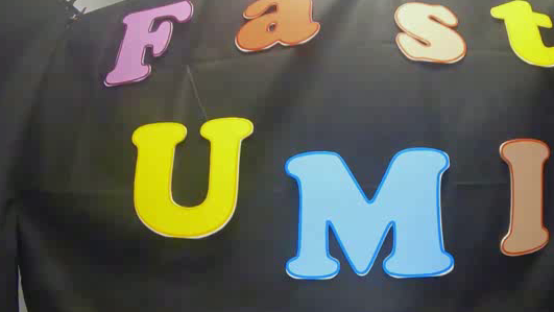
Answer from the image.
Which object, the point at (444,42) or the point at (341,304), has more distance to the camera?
The point at (444,42), by depth.
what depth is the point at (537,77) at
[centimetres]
It's roughly 68.0 cm from the lens.
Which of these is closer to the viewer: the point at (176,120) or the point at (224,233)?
Should be the point at (224,233).
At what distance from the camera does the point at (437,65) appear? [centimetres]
I'd say 74.2 cm.
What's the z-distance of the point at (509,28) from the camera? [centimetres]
Approximately 74.0 cm.
